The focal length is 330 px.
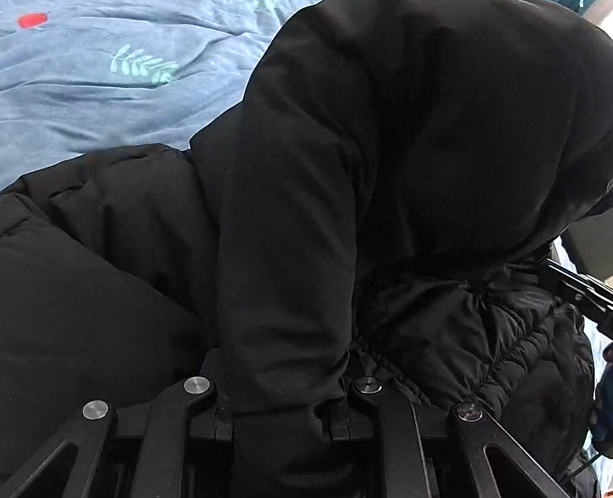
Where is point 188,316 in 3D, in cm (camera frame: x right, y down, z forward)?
(-4.6, 2.7, 12.3)

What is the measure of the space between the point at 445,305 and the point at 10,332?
0.190 meters

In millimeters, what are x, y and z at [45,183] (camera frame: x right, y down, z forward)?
(-125, -30, 121)

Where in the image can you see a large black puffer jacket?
(383, 149)

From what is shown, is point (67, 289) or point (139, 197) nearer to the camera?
point (67, 289)

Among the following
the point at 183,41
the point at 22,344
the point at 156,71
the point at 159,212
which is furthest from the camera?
the point at 183,41

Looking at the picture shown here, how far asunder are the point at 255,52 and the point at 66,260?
1.227ft

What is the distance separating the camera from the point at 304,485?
2.60 inches

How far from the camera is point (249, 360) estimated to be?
7.5cm

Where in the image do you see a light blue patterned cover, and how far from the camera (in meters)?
[32, 84], 0.191 meters

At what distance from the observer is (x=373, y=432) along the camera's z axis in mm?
67

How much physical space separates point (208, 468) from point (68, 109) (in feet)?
0.908

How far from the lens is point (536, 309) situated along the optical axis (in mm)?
179

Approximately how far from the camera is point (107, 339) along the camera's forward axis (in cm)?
10.2

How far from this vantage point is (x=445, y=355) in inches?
5.60

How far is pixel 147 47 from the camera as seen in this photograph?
0.280 m

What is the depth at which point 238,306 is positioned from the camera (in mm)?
80

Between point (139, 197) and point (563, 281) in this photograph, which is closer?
point (139, 197)

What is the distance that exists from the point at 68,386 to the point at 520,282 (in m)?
0.256
